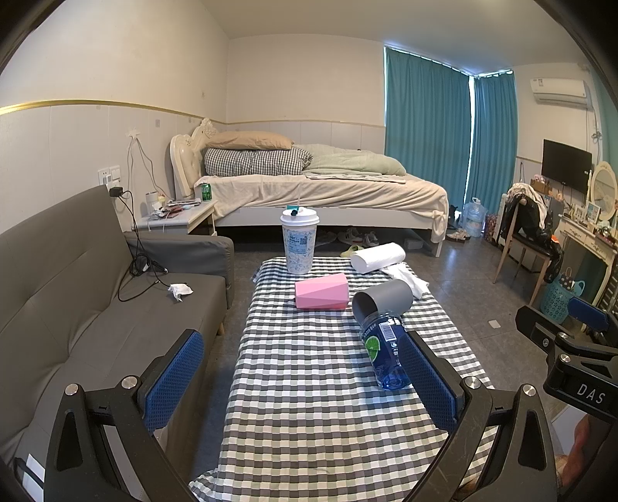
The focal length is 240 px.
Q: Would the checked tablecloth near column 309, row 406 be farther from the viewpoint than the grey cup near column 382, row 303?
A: no
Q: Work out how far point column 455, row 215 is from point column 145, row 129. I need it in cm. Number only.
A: 393.8
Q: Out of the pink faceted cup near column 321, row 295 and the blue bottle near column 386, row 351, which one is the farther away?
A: pink faceted cup
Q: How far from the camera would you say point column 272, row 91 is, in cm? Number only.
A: 244.8
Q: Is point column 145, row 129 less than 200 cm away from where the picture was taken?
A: yes
